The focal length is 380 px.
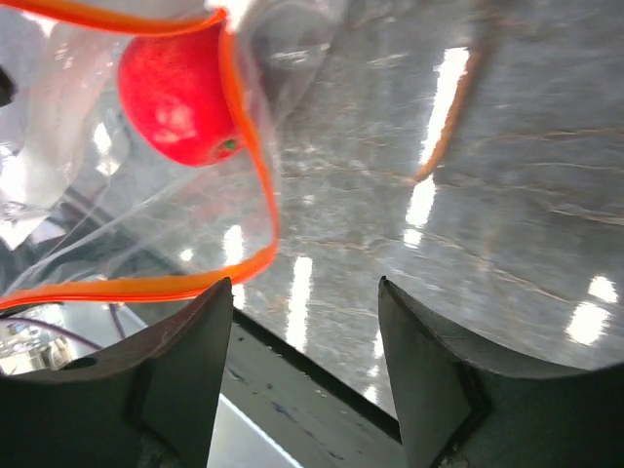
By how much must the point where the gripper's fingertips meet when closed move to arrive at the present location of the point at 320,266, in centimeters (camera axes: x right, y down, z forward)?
(0.9, 0.1, 11.2)

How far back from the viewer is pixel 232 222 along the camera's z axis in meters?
0.309

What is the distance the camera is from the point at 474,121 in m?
0.169

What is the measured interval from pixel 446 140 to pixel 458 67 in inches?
1.26

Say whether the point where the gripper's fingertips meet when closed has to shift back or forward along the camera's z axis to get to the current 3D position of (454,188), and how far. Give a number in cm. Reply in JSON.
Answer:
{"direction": "forward", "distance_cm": 3.5}

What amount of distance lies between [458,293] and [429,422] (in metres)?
0.127

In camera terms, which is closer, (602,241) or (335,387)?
(602,241)

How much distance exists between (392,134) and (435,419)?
147 millimetres

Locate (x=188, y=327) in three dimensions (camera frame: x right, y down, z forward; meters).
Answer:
(-0.030, 0.023, 0.095)

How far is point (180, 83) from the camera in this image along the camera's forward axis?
18.6 centimetres

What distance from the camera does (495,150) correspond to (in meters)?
0.167

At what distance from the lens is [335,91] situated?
0.686 ft

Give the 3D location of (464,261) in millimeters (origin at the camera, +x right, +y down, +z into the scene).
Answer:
(79, 14, 194)

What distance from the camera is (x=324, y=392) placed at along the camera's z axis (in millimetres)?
305

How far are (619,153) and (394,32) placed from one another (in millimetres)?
107

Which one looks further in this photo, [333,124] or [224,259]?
[224,259]

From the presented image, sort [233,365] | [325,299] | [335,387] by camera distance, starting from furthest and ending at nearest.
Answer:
[233,365] → [335,387] → [325,299]

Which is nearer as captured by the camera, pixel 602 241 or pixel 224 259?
pixel 602 241

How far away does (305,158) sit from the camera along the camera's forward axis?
23.8cm

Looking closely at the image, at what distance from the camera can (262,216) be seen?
0.283 metres

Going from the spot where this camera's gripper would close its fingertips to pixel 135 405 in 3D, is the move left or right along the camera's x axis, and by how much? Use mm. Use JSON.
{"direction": "left", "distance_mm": 28}

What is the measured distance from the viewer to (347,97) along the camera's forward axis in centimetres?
20.5

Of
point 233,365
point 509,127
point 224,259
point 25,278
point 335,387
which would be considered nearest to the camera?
point 509,127

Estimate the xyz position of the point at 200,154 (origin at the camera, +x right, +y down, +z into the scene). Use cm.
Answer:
(-6.0, -4.4, 21.0)

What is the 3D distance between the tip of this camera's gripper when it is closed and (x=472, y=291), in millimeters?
98

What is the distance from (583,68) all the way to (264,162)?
181 millimetres
